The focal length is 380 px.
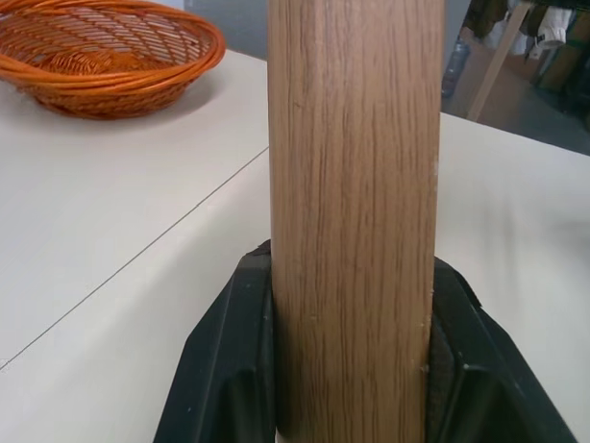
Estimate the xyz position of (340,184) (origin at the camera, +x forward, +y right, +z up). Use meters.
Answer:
(0.066, 0.008, 0.006)

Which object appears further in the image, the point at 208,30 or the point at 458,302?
the point at 208,30

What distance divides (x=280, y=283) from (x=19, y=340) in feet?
0.756

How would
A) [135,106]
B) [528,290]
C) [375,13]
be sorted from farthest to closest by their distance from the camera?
[135,106], [528,290], [375,13]

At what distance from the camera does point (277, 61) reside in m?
0.071

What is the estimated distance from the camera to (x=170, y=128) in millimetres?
411

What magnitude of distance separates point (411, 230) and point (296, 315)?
26 millimetres

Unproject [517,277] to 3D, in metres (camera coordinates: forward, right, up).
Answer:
(0.317, 0.189, -0.048)

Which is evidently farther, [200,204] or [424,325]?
[200,204]

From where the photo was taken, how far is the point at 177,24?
49.2 cm

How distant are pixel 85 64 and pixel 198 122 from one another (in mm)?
177

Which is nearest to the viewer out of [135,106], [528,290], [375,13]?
[375,13]

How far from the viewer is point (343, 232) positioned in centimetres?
6.6

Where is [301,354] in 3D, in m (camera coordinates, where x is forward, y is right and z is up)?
(0.069, 0.001, -0.024)

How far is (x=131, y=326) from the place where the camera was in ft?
0.784

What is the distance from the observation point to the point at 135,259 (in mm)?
279

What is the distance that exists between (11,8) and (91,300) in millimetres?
366

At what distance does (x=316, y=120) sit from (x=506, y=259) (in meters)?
0.327

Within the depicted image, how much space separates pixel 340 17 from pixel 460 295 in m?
0.055

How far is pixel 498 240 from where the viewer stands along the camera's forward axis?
34.9 centimetres

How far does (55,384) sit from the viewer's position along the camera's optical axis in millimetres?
208

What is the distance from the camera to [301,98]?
0.068 m

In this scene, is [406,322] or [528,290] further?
[528,290]
